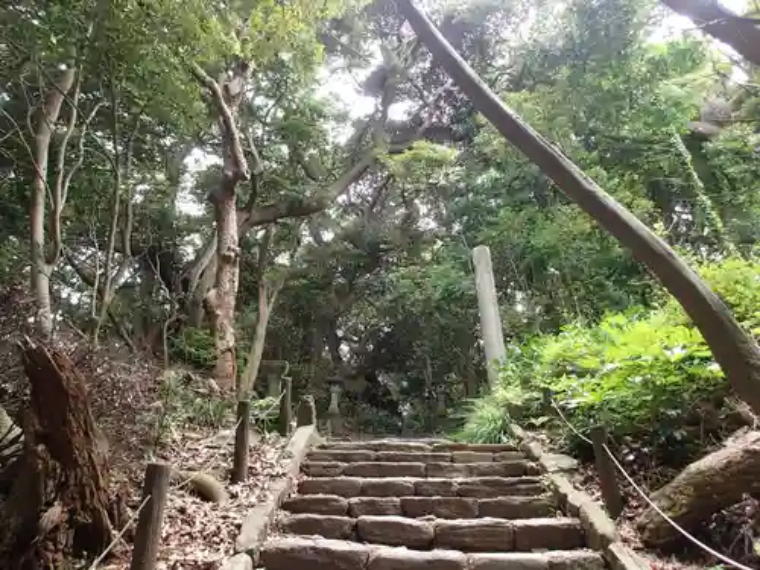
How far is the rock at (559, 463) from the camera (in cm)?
516.8
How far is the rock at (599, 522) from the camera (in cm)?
393.9
